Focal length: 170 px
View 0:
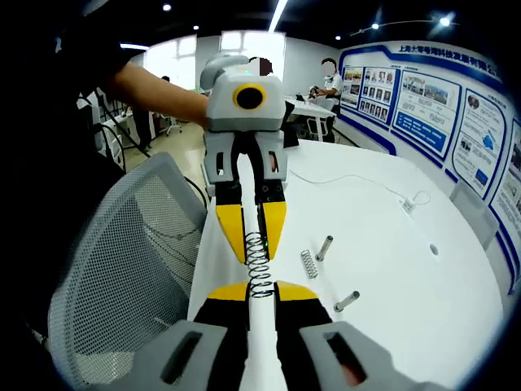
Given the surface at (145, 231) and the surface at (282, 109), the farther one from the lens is the surface at (145, 231).
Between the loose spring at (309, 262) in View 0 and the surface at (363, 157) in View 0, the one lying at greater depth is the surface at (363, 157) in View 0.
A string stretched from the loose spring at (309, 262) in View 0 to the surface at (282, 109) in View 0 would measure 9.3in.
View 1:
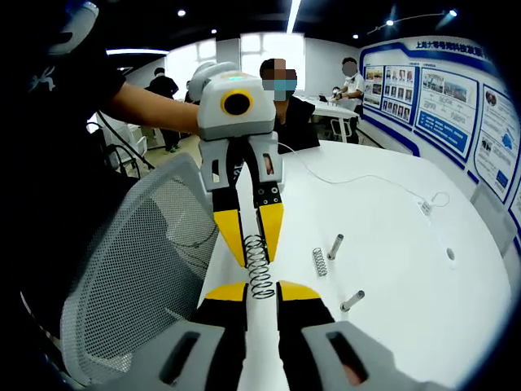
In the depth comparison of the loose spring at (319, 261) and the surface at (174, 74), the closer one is the loose spring at (319, 261).
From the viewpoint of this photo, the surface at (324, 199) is 16.3in away.
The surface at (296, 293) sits 3.4in from the camera.
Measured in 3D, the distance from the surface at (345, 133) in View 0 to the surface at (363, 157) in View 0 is 146.1in.
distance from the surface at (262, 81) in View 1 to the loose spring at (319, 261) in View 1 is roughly 10.7in
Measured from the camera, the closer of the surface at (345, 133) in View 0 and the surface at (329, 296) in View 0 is the surface at (329, 296) in View 0.
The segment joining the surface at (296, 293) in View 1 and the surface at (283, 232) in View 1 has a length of 9.9in.
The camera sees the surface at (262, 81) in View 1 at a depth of 4.8in.
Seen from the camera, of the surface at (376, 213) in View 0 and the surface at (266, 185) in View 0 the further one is the surface at (376, 213) in View 0.
